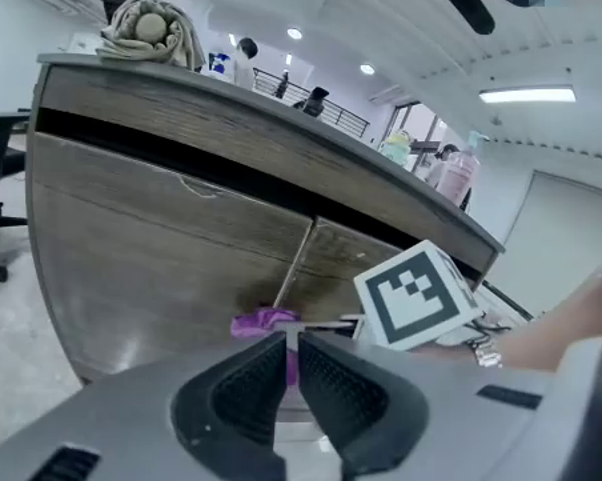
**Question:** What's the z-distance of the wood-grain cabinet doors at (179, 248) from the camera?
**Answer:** around 201 millimetres

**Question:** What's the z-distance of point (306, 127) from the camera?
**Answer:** around 172 millimetres

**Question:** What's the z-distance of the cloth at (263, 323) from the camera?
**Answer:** around 235 millimetres

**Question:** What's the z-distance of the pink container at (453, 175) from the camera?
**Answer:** around 348 millimetres

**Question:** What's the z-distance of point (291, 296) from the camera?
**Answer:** around 258 millimetres

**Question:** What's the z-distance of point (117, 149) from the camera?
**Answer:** around 147 millimetres

